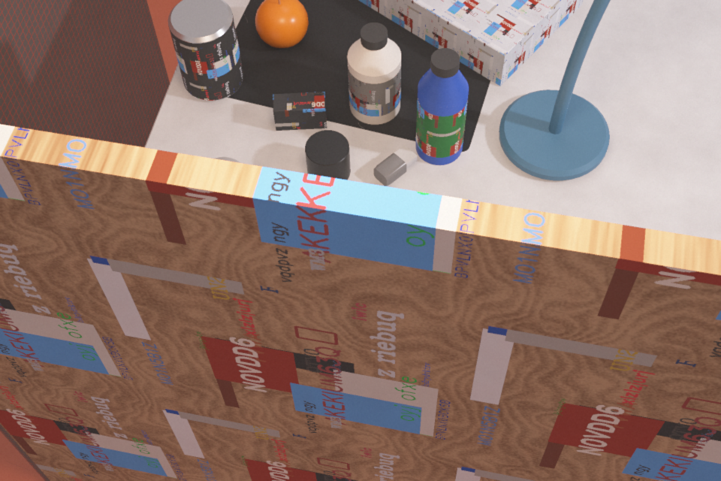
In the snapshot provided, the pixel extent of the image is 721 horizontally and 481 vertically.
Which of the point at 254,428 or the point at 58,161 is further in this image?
the point at 254,428

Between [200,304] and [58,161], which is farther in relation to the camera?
[200,304]

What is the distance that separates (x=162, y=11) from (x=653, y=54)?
4.902 ft

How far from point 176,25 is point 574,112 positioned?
0.469 m

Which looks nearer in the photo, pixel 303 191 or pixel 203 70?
pixel 303 191

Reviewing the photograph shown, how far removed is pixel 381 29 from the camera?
3.635 feet

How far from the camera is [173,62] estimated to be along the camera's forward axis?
2.349 m

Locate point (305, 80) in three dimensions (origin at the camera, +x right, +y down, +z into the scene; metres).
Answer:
(-0.068, -0.197, 1.234)

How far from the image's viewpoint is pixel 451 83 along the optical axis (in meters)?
1.059

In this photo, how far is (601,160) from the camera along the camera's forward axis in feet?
3.783

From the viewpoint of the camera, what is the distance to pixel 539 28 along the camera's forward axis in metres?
1.216

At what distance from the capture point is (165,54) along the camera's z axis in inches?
93.04

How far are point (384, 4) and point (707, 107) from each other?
41.4cm

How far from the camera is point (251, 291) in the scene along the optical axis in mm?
609

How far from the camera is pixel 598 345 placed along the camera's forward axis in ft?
1.884

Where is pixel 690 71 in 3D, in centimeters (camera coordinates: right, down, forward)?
(40.3, -20.7, 122.9)

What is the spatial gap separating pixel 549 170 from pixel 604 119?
0.343 feet

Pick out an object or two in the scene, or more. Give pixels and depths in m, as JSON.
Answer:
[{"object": "box", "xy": [300, 111], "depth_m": 1.164}, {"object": "can", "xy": [206, 48], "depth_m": 1.137}]
